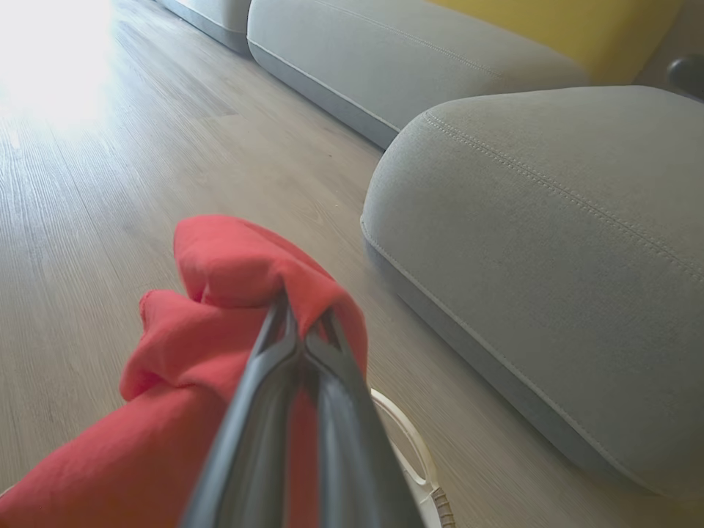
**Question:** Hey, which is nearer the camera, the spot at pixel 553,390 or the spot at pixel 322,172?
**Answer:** spot at pixel 553,390

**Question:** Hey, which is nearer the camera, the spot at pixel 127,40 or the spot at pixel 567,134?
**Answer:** spot at pixel 567,134

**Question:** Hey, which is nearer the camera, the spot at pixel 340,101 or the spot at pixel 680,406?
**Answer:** spot at pixel 680,406

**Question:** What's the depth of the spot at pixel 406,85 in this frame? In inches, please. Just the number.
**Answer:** 38.2

